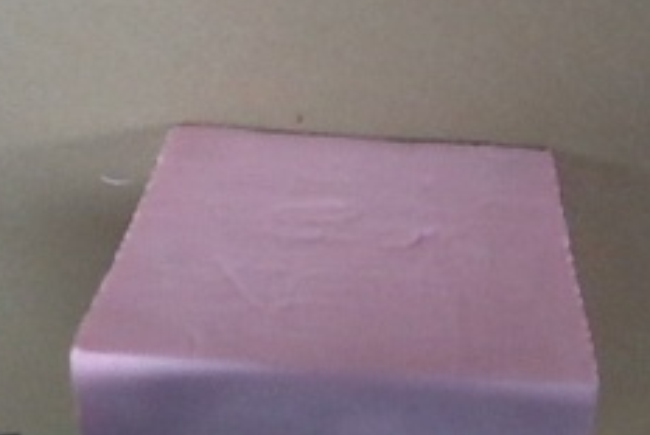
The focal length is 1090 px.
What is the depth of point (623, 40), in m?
0.175
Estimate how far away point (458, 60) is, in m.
0.177
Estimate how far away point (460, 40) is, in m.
0.175
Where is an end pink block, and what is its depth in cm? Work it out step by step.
Location: (334, 374)
Endpoints: (80, 403), (589, 427)
Span in pixels = sqrt((589 - 80)**2 + (427 - 403)**2) = 510 px
Real span ~ 6.2 cm
Distance = focal length * real span / span in pixels = 1090 * 6.2 / 510 = 13.3 cm
